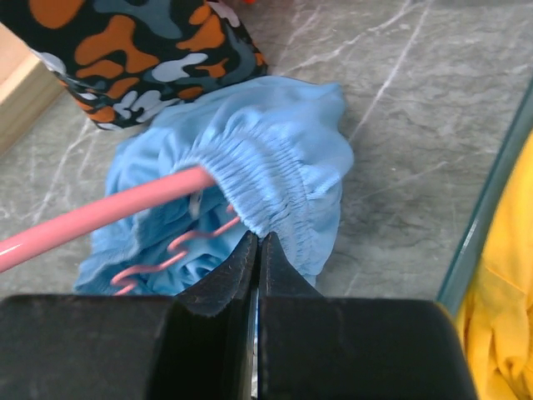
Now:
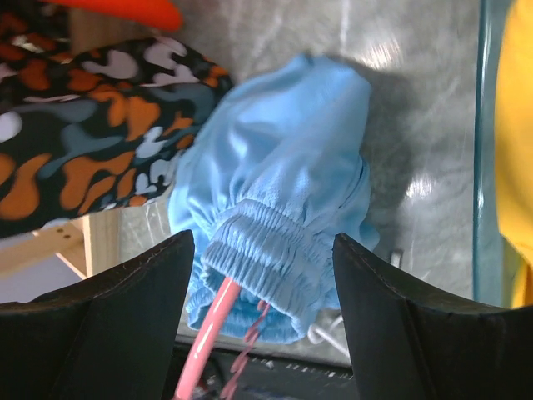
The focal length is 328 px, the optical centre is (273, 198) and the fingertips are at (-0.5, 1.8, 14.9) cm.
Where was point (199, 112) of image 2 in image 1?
[233, 74]
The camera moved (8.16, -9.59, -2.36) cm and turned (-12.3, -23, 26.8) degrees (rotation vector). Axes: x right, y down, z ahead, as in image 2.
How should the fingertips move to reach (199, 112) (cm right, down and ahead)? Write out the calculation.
Same point in image 1: (233, 74)
Lens distortion: small
With the camera's turn undone = (233, 74) rotated by (12.3, 23, -26.8) degrees = (289, -8)
Disparity in y = -8 - 112 = -120 px
Pixels from centre = -8 - 198 = -206 px
Depth = (focal length * move down - pixels from centre * move ahead) / disparity = (328 * (-9.59) - (-206) * (-2.36)) / (-120) = (-3145.52 - 486.16) / (-120) = -3631.68 / (-120) = 30.3 cm
Right of the camera = (x - centre x) * depth / focal length = (199 - 273) * 30.3 / 328 = -6.8 cm
Down from the camera = (y - centre y) * depth / focal length = (112 - 198) * 30.3 / 328 = -7.9 cm
From the fingertips = (right, down, depth) - fingertips = (-6.8, -7.9, 30.3) - (-0.5, 1.8, 14.9) = (-6.3, -9.7, 15.4) cm
If I closed now, would that point be between the fingertips? no
